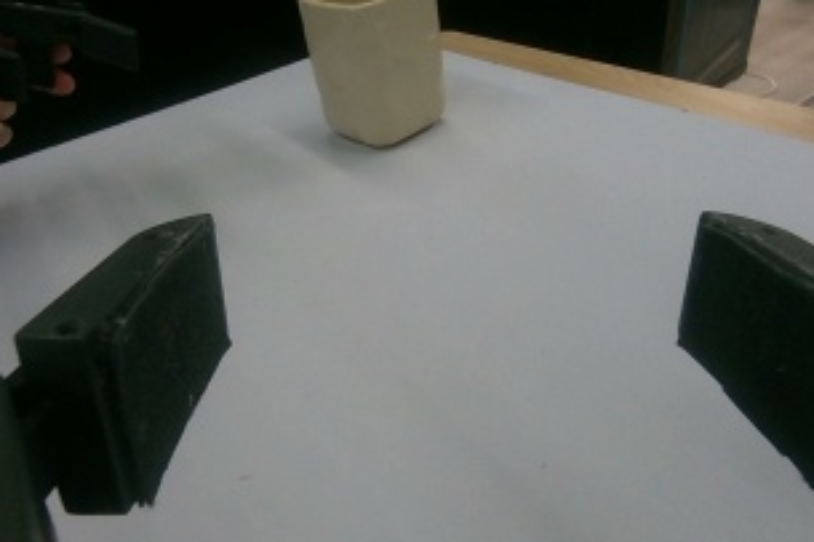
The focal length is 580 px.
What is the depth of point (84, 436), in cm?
6.8
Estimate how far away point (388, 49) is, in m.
0.401
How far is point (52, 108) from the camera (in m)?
0.598
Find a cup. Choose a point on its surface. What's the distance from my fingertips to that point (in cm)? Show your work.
Where the fingertips would meet: at (458, 295), depth ≈ 11.2 cm
Cup: at (369, 14), depth ≈ 38.5 cm
Ahead = object depth - fingertip depth = 38.5 - 11.2 = 27.3 cm
Right of the fingertips ≈ -3.7 cm
Down from the fingertips ≈ -17.0 cm
Distance = √(ahead² + right² + down²) = √(27.3² + (-3.7)² + (-17.0)²) = 32.4 cm
